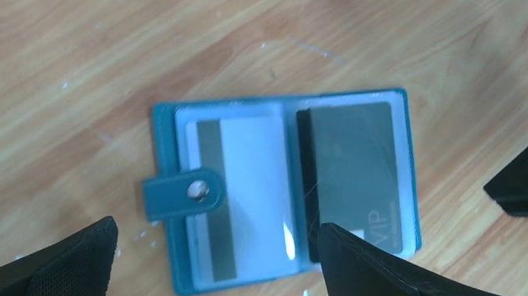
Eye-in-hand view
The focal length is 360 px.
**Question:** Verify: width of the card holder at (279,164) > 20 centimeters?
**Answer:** No

